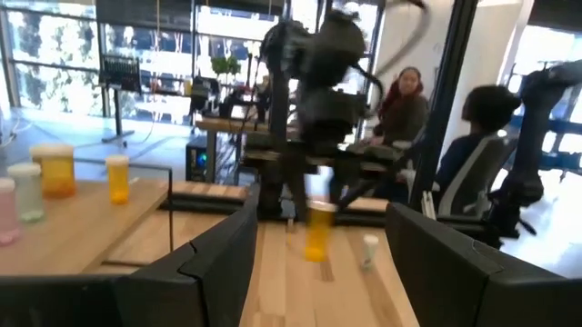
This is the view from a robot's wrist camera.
Prompt: As seen in the frame, on which horizontal side of the pink bottle are the fingertips?
Response: Right

Prompt: Toward which side of the picture must the white cap at <25, 169> be pushed to come into line with the gripper?
Response: Right

